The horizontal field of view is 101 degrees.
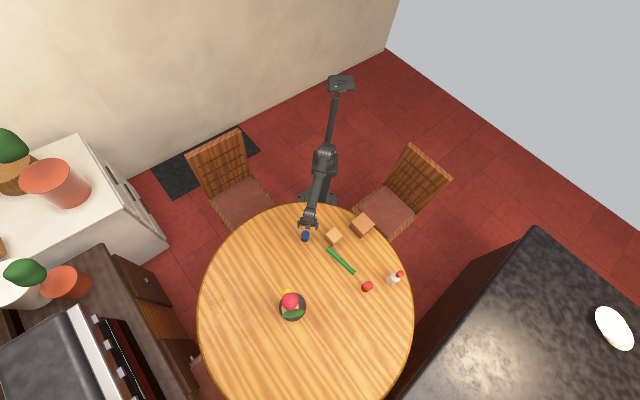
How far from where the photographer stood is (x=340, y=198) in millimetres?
3092

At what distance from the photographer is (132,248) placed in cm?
225.6

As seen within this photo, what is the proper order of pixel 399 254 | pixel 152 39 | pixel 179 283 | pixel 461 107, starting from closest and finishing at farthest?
pixel 152 39 < pixel 179 283 < pixel 399 254 < pixel 461 107

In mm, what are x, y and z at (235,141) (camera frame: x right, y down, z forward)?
(-649, -449, 2032)

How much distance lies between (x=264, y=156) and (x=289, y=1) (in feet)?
5.374

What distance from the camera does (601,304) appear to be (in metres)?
1.861

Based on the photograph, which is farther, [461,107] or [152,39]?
[461,107]

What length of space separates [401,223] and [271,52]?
2370 mm

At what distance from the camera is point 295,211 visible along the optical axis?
6.787 ft

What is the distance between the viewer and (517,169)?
3577 millimetres

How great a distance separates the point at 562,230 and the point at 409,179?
2387mm

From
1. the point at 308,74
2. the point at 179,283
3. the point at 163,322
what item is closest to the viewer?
the point at 163,322

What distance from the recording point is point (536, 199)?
3.370 metres

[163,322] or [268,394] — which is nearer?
[268,394]

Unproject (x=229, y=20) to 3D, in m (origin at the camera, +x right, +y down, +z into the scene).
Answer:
(-0.835, -1.657, 2.442)

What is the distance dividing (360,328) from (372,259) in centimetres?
47.4

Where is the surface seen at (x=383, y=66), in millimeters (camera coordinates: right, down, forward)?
(1042, -2191, 4344)

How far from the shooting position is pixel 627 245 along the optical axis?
3181 millimetres

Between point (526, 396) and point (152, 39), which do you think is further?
point (152, 39)

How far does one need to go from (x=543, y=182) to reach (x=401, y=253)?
2.340 m

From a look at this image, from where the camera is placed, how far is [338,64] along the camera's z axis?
398.2cm

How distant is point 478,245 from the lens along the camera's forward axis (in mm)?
2983

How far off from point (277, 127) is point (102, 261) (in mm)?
2392
